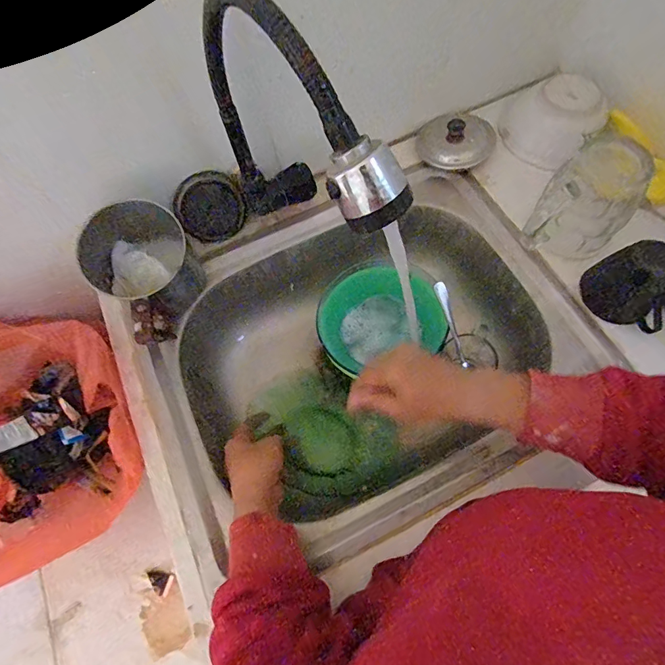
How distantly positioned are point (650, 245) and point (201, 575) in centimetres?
55.9

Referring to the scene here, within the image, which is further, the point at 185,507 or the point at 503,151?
the point at 503,151

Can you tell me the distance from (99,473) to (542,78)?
752 millimetres

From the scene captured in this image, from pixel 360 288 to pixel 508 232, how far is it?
209mm

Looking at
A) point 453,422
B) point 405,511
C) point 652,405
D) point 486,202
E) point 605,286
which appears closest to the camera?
point 652,405

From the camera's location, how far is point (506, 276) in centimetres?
53.0

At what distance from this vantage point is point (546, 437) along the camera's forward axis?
33.8 cm

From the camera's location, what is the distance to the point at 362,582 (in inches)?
15.66

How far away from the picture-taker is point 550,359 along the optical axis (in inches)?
18.94

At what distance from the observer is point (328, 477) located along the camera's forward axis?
48.8 centimetres

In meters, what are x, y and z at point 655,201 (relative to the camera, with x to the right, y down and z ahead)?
(0.435, -0.177, 0.548)

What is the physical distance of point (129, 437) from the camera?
0.457m

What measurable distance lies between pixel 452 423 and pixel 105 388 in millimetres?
372

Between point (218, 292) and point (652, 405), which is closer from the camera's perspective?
point (652, 405)

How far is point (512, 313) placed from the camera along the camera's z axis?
52.6 cm

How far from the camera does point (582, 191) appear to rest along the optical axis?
0.434 meters

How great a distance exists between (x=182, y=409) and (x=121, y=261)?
187 millimetres

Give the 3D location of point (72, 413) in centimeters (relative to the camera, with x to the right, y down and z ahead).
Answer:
(-30.5, 9.4, 49.8)

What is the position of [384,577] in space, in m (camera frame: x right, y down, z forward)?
(0.043, 0.204, 0.350)

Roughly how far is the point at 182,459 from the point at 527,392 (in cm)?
35.2

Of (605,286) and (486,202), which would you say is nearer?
(605,286)

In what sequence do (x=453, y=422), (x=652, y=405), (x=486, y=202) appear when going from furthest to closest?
1. (x=486, y=202)
2. (x=453, y=422)
3. (x=652, y=405)

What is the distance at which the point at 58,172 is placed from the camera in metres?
0.819
